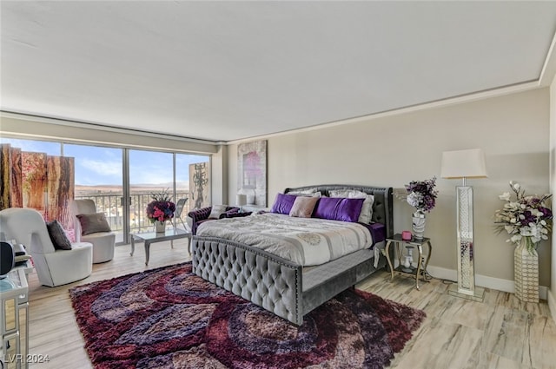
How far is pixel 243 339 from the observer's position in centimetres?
220

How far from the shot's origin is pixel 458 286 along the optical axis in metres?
3.19

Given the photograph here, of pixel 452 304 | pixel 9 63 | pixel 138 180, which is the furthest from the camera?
pixel 138 180

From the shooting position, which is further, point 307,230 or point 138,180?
point 138,180

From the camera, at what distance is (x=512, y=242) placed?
3.13 meters

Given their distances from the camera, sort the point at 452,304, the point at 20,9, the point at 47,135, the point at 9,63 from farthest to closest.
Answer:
the point at 47,135
the point at 452,304
the point at 9,63
the point at 20,9

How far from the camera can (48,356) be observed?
204 centimetres

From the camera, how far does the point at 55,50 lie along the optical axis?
220 centimetres

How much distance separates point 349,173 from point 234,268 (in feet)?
8.99

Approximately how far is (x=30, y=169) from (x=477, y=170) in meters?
6.76

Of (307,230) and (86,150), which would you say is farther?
(86,150)

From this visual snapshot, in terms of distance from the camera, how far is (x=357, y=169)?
4566 millimetres

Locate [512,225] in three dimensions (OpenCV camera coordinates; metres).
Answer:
(2.67, 0.46, 2.93)

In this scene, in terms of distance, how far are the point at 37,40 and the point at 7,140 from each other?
355cm

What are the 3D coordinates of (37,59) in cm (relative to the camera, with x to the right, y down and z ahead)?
(-219, -114, 235)

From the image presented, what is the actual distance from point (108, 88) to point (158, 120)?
5.13 ft

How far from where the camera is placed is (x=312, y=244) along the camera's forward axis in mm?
2646

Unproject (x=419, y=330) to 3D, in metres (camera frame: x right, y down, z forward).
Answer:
(1.30, 1.34, 2.36)

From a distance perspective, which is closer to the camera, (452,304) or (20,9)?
(20,9)

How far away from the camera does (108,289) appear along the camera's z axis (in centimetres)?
326

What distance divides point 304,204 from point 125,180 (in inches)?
162

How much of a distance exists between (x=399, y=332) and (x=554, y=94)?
290 centimetres

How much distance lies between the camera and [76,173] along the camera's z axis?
16.7 feet
